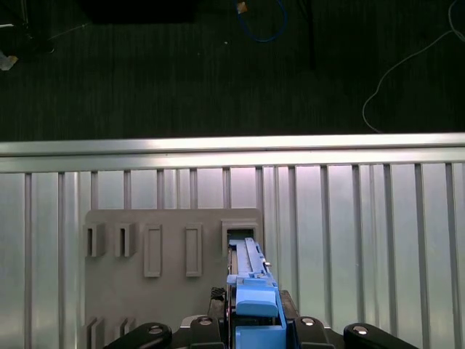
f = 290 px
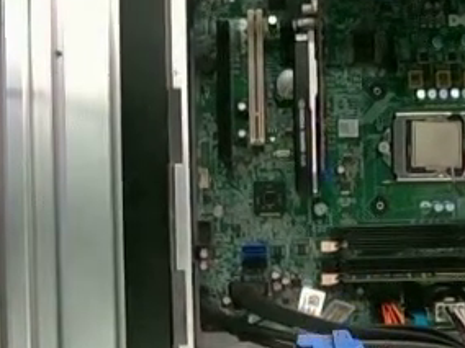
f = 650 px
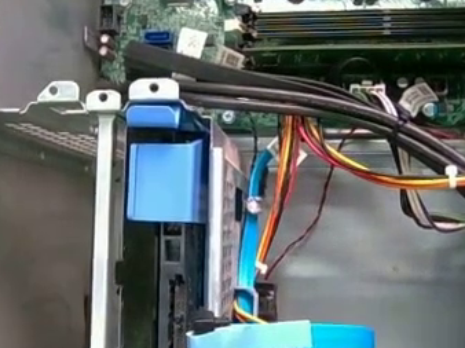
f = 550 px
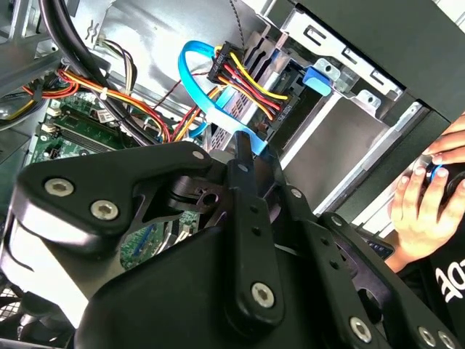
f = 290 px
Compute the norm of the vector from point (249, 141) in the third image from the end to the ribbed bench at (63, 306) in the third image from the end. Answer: ~170 mm
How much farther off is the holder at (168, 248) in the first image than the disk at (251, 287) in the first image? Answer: ~202 mm
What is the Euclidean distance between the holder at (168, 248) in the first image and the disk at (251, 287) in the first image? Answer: ~221 mm
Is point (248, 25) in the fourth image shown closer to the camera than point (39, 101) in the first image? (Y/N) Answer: Y
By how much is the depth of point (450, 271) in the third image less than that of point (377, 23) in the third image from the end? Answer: 110 mm
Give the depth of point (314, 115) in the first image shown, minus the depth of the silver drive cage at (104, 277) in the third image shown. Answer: 1019 mm
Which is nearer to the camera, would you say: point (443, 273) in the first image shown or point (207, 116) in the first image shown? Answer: Point (443, 273) in the first image shown
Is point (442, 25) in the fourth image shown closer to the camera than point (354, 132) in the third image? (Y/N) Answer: Y
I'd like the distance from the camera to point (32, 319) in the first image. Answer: ~334 mm
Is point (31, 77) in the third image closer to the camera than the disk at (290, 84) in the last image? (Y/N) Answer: N
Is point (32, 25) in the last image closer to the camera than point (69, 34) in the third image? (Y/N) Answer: Y
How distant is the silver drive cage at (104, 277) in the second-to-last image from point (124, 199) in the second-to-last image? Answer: ~27 mm
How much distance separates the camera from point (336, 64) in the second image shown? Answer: ~424 mm
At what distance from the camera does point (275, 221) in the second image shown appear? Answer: ~420 mm
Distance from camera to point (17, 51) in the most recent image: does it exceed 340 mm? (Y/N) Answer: N
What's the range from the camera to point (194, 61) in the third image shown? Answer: ~258 mm
